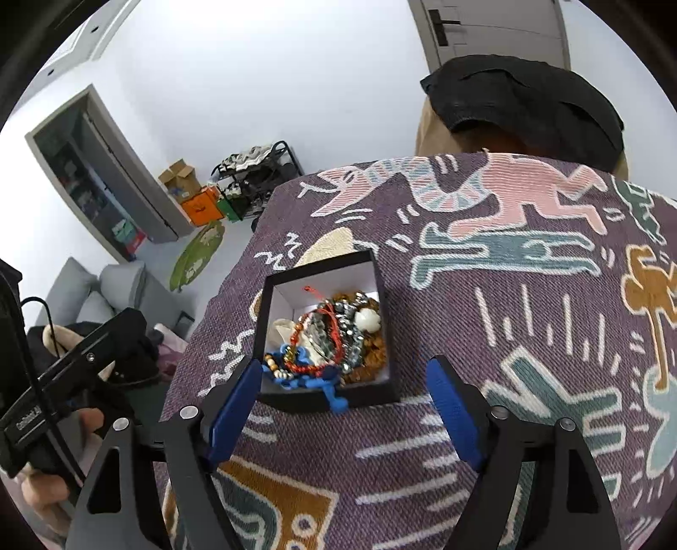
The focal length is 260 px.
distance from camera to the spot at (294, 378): 17.3 centimetres
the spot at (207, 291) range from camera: 161.7 centimetres
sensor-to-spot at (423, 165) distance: 33.1 centimetres
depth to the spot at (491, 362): 18.1 centimetres
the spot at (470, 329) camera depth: 20.5 centimetres
